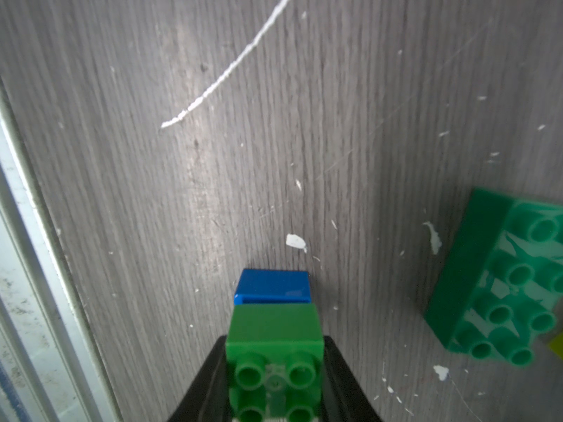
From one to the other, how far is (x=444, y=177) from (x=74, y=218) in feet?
0.541

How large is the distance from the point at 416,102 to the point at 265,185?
0.065 metres

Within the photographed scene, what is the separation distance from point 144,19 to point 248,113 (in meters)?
0.047

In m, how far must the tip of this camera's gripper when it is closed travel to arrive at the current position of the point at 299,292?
0.022

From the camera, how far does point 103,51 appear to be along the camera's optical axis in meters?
0.090

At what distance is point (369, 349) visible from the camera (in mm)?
123

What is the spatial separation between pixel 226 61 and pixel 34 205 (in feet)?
0.356

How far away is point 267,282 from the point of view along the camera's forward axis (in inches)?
3.98

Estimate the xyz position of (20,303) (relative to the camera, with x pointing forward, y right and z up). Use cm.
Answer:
(12.6, -14.0, -4.6)

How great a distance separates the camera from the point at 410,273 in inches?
4.30

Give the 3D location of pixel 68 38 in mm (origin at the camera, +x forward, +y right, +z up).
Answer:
(89, -80, 61)

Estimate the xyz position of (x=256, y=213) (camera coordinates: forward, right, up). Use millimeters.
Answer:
(105, -11, -1)

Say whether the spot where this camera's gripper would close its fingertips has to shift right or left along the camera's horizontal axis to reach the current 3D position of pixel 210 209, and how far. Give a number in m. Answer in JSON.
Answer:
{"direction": "left", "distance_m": 0.032}

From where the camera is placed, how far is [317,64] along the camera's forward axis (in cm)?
8.7

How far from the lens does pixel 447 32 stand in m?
0.082

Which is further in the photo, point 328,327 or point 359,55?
point 328,327

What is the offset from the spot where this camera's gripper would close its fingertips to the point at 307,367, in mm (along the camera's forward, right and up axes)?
(-25, 7, 8)

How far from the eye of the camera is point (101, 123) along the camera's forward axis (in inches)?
3.84

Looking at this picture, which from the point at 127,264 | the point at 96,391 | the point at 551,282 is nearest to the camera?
the point at 551,282

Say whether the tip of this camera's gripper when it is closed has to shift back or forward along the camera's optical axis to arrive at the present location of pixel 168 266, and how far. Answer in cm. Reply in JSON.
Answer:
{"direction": "forward", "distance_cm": 2.0}

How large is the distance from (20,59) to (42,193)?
5.1 centimetres

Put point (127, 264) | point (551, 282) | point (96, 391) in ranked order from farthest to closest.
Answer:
point (96, 391), point (127, 264), point (551, 282)

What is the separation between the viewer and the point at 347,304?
0.379ft

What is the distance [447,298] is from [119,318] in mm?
162

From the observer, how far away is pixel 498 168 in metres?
0.094

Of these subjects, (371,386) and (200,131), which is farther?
(371,386)

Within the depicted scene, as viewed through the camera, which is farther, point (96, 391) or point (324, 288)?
point (96, 391)
